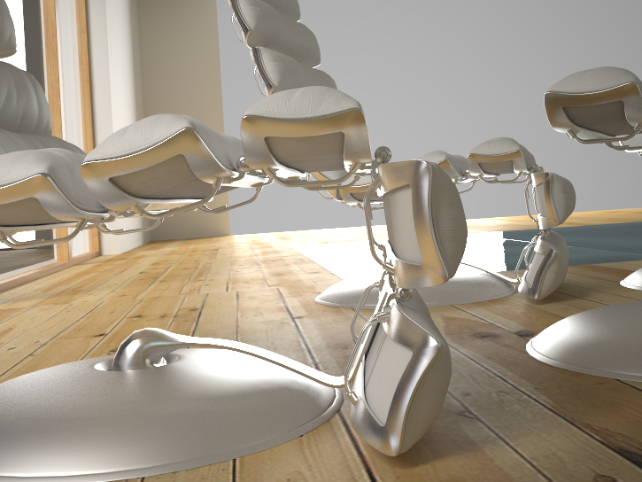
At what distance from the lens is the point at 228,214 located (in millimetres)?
7479

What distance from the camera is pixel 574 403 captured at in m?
0.97

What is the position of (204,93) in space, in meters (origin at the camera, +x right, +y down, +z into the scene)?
(-1.11, -1.40, 7.40)

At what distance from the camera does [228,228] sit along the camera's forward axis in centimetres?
749

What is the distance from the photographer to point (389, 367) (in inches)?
32.2

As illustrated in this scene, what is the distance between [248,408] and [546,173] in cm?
108

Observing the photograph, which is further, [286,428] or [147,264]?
[147,264]

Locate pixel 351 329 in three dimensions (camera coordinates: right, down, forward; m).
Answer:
(0.05, 0.14, 1.23)

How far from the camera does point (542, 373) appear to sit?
114 centimetres

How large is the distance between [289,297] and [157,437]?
4.62ft

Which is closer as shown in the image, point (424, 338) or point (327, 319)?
point (424, 338)

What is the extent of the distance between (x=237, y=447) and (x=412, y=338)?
0.23 m

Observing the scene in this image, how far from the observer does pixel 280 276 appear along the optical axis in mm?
2903

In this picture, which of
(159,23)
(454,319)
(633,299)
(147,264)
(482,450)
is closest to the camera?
(482,450)

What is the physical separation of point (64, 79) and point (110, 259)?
1100mm

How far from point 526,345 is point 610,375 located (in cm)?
26

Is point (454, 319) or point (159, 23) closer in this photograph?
point (454, 319)

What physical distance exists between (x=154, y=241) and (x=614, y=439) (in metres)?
6.66

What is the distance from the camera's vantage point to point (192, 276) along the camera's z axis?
3.15 meters

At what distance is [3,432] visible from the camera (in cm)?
88

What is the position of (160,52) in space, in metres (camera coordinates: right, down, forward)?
(-1.52, -1.78, 7.34)

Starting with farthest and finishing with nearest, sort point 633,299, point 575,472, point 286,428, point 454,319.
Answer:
point 633,299
point 454,319
point 286,428
point 575,472

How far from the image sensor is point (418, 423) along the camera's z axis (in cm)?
79
